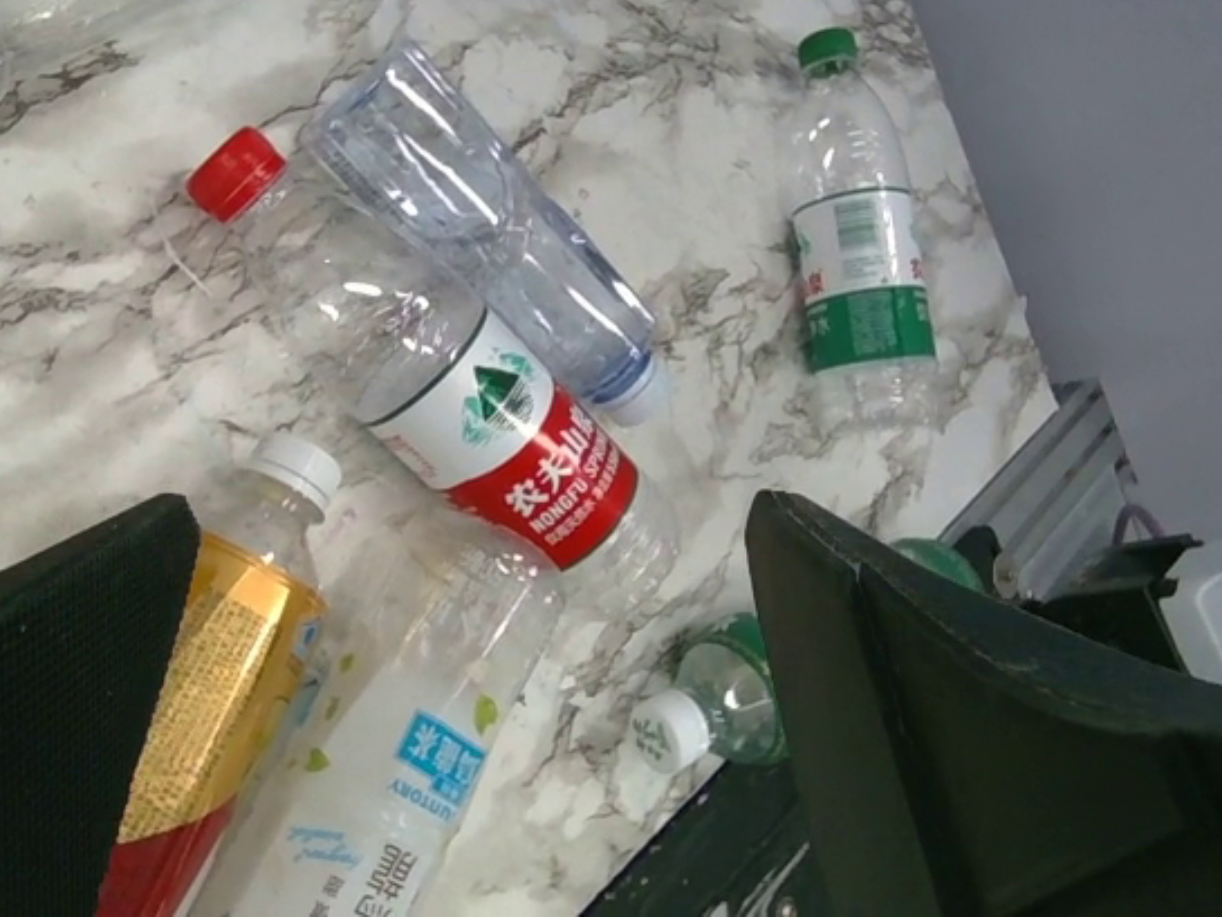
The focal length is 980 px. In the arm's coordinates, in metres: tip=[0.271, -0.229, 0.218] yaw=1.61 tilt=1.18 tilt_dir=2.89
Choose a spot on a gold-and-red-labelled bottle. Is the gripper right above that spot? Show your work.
Gold-and-red-labelled bottle: pixel (252, 615)
Spot straight below the gripper: (119, 561)
Error right in the picture ≈ 0.022 m
Error up in the picture ≈ -0.016 m
Picture right, in the arm's axes = (cos(yaw), sin(yaw)) = (cos(1.61), sin(1.61)) = (-0.039, 0.999)
Picture up, in the arm's axes = (-sin(yaw), cos(yaw)) = (-0.999, -0.039)
Move = error right · picture right + error up · picture up = 0.022 · (-0.039, 0.999) + (-0.016) · (-0.999, -0.039) = (0.015, 0.023) m
Target = tip + move = (0.271, -0.229) + (0.015, 0.023) = (0.286, -0.206) m
Length of the move = √(0.015² + 0.023²) = 0.027 m
Lined up (within 0.02 m)? 0.027 ≥ 0.02, so no
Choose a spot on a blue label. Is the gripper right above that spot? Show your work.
Blue label: pixel (438, 749)
Spot straight below the gripper: (119, 561)
Error right in the picture ≈ 0.086 m
Error up in the picture ≈ -0.058 m
Picture right, in the arm's axes = (cos(yaw), sin(yaw)) = (cos(1.61), sin(1.61)) = (-0.039, 0.999)
Picture up, in the arm's axes = (-sin(yaw), cos(yaw)) = (-0.999, -0.039)
Move = error right · picture right + error up · picture up = 0.086 · (-0.039, 0.999) + (-0.058) · (-0.999, -0.039) = (0.055, 0.088) m
Target = tip + move = (0.271, -0.229) + (0.055, 0.088) = (0.326, -0.141) m
Length of the move = √(0.055² + 0.088²) = 0.104 m
Lined up (within 0.02 m)? 0.104 ≥ 0.02, so no
